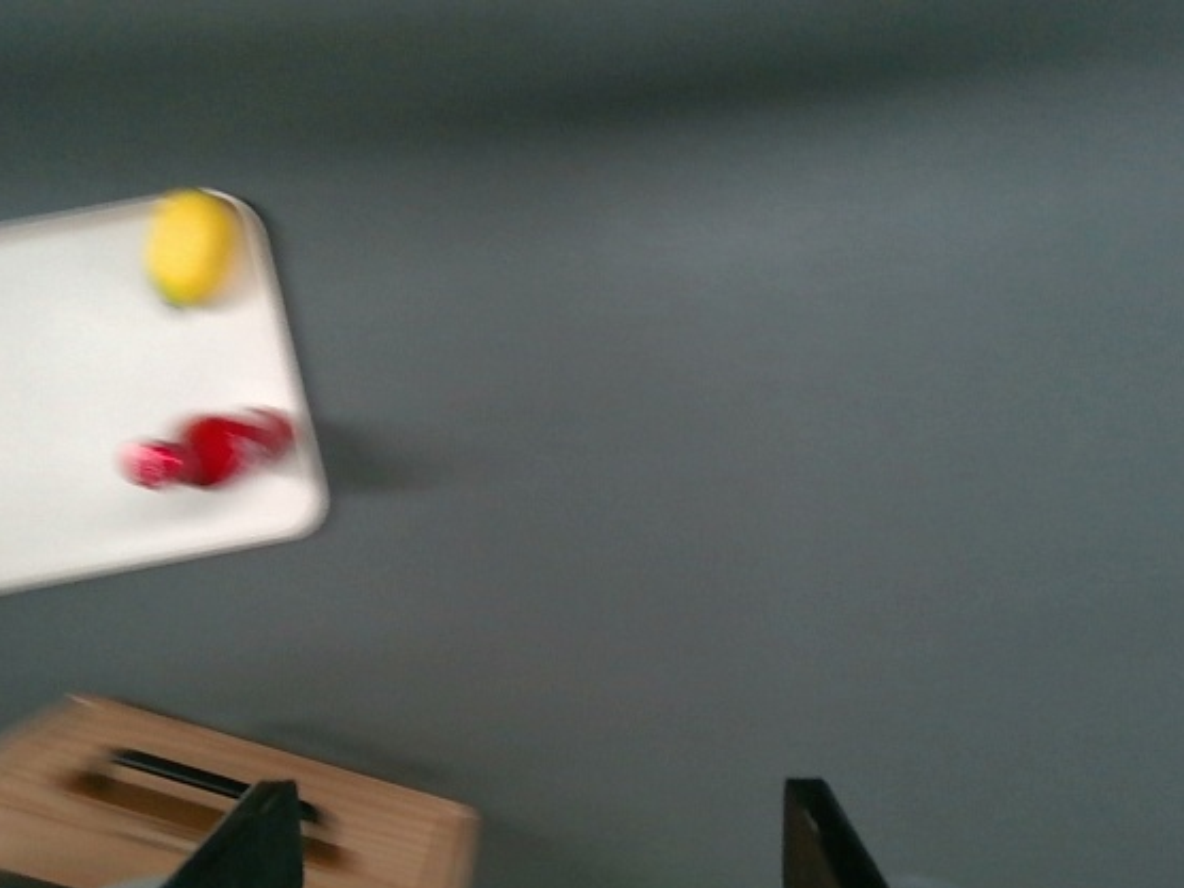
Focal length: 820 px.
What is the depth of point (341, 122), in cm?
59.5
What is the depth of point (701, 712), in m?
0.670
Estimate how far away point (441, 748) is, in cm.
66.9
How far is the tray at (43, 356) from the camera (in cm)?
61.2
